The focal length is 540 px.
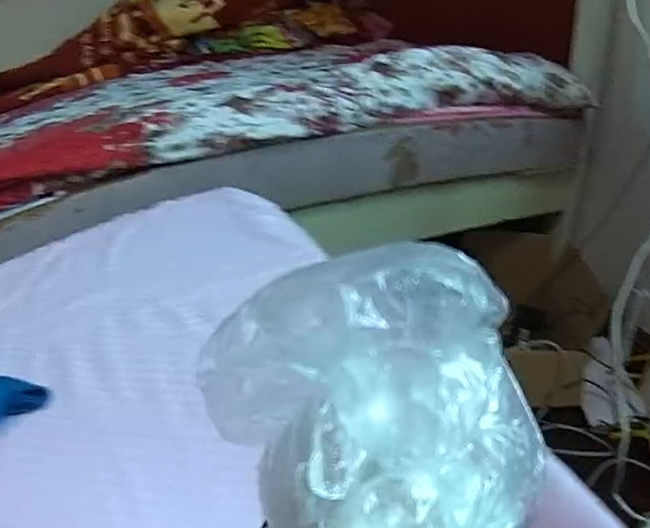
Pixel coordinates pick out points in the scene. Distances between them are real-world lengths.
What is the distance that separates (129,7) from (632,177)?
1545mm

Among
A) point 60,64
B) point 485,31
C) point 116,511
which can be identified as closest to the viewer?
point 116,511

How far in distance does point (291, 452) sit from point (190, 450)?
198 millimetres

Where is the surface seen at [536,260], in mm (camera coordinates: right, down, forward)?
(431, -19, 1045)

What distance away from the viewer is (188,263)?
0.446 m

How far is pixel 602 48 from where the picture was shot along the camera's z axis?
2.910 ft

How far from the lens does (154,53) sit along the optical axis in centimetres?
134.6

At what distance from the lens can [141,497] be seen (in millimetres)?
235

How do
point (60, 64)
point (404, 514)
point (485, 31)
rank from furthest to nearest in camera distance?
1. point (60, 64)
2. point (485, 31)
3. point (404, 514)

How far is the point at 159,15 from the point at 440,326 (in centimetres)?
150.2

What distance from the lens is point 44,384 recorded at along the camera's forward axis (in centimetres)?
32.0

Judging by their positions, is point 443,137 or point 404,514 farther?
point 443,137

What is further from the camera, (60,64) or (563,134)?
(60,64)

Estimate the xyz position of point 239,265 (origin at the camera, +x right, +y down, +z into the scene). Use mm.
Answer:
(-70, 0, 436)

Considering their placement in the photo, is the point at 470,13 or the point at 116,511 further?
the point at 470,13

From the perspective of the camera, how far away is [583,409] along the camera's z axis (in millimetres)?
838

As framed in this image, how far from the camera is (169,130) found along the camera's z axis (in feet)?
2.060

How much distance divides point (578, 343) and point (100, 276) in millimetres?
792

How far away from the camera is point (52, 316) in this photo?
0.395m

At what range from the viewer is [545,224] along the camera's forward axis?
3.461ft

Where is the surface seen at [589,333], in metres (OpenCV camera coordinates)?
(0.462, 0.105, 0.850)

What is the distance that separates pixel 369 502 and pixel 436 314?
36 millimetres

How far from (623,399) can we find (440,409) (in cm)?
91.3
